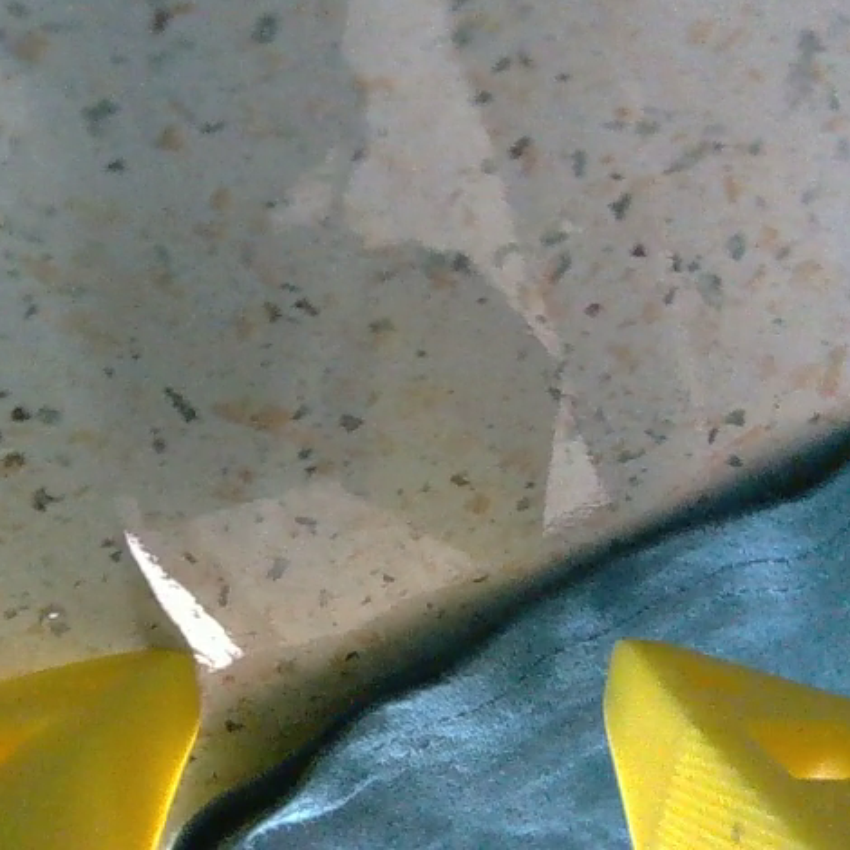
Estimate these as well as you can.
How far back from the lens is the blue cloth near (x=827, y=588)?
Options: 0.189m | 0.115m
0.115m
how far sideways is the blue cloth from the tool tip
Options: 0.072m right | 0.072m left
0.072m right
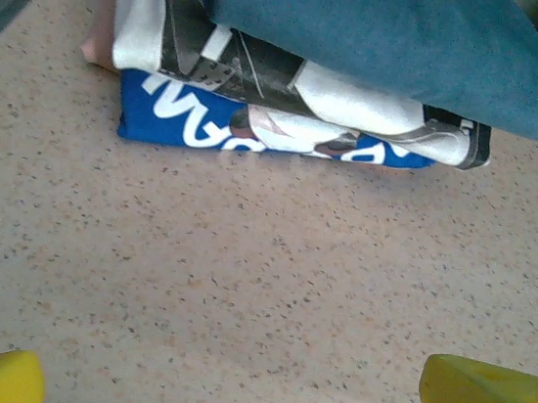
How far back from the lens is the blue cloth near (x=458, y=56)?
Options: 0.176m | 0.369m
0.176m
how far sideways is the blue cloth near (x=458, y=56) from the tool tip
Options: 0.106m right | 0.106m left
0.106m right
